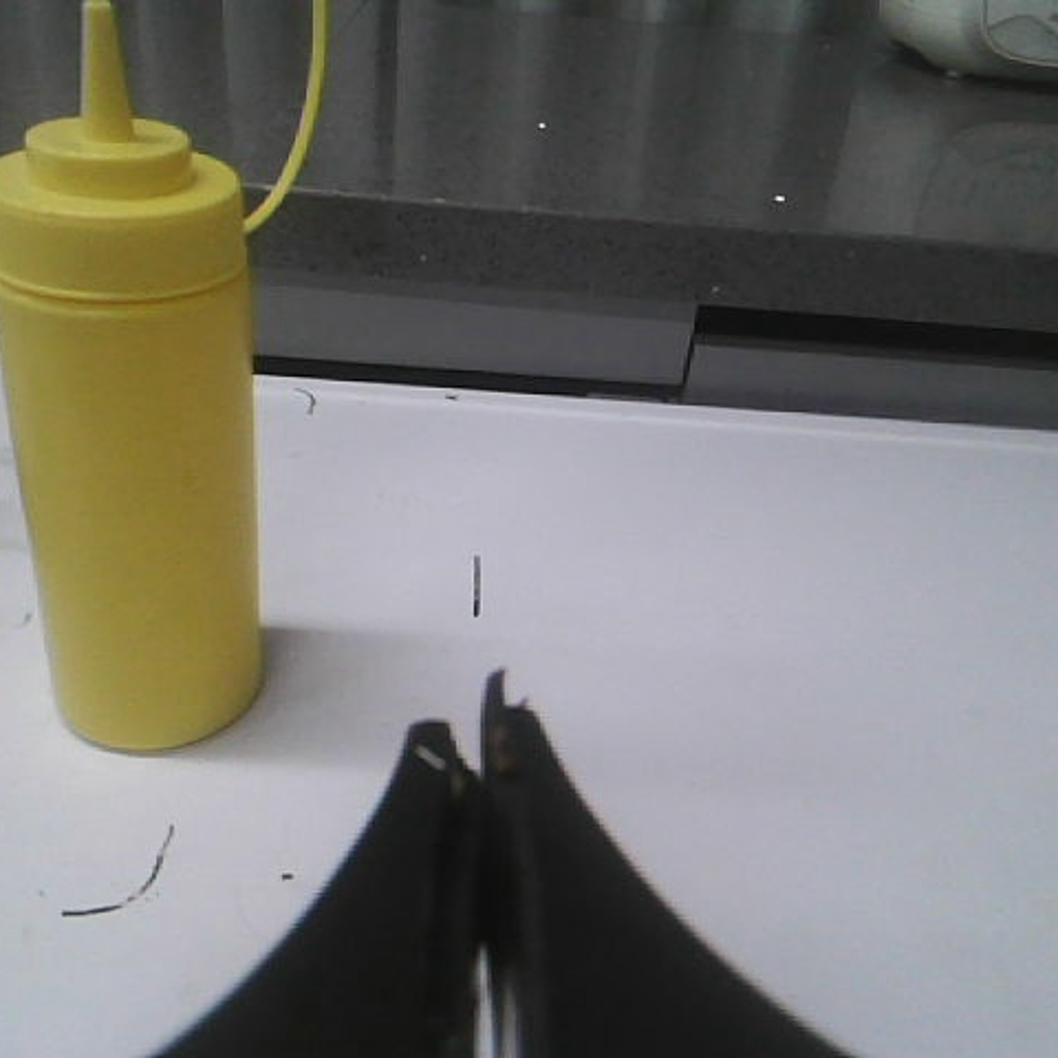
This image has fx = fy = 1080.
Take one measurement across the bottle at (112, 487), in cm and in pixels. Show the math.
Real size ≈ 17.4 cm
Edges: (86, 739), (152, 119)
Size in the image = √((152 − 86)² + (739 − 119)²) = 624 px
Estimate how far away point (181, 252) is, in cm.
25.0
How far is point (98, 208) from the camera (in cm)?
24.1
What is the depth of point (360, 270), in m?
0.512
